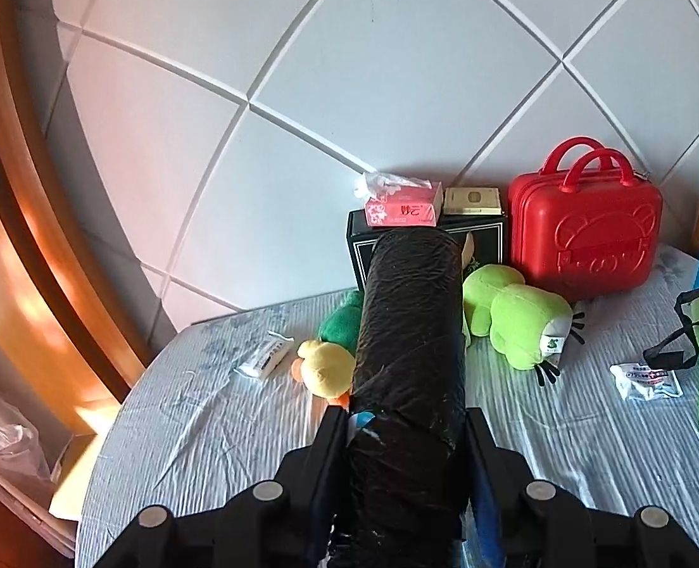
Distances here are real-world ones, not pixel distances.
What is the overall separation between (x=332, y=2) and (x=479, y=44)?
0.891ft

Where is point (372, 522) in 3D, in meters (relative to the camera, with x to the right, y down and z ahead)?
(0.004, 0.057, 0.081)

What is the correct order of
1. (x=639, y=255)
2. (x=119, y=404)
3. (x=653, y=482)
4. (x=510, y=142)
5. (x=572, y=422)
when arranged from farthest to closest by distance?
1. (x=119, y=404)
2. (x=510, y=142)
3. (x=639, y=255)
4. (x=572, y=422)
5. (x=653, y=482)

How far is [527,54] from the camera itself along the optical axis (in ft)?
1.93

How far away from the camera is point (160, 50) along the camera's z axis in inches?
22.15

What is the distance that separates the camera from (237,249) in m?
0.80

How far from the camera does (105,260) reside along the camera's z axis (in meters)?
0.79

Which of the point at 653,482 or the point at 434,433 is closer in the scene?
the point at 434,433

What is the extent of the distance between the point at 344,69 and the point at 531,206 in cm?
39.8

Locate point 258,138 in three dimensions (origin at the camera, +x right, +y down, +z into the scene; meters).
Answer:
(-0.173, -0.270, 0.678)

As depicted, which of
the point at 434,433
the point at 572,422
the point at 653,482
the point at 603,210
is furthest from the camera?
the point at 603,210

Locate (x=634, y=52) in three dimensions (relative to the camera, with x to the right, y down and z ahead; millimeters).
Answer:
(572, -517, 551)

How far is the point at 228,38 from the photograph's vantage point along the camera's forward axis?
1.864 feet

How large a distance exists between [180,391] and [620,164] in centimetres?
92.0

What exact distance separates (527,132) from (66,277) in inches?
39.10

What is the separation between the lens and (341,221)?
0.78 meters

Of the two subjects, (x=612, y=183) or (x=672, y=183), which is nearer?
(x=612, y=183)

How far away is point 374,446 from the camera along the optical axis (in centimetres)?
9.5

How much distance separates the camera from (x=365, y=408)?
0.10 m

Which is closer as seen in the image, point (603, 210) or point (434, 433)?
point (434, 433)

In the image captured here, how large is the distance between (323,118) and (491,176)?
34.8 centimetres

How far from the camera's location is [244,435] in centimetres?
59.0

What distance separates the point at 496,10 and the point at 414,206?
41.1cm
